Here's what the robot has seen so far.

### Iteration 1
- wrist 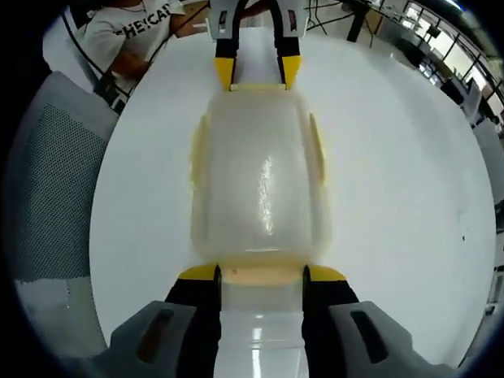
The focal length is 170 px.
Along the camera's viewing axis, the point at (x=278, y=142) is 0.16 m out.
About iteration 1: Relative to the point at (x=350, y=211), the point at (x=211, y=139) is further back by 0.02 m.

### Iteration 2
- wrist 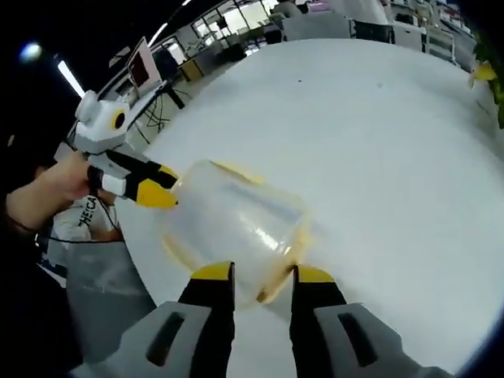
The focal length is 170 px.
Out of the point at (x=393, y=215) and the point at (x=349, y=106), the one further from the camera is the point at (x=349, y=106).
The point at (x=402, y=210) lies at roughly 0.15 m from the camera.
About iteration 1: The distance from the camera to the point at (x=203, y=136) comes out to 0.17 m.
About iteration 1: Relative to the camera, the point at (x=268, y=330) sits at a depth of 0.11 m.
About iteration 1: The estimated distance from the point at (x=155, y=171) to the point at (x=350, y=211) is 0.20 m.
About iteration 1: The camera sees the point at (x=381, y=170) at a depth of 0.15 m.
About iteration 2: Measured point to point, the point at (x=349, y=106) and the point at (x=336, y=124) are 0.06 m apart.
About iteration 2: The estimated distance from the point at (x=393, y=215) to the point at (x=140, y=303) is 0.44 m.
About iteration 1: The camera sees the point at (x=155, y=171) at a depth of 0.16 m.
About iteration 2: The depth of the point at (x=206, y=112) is 0.49 m.
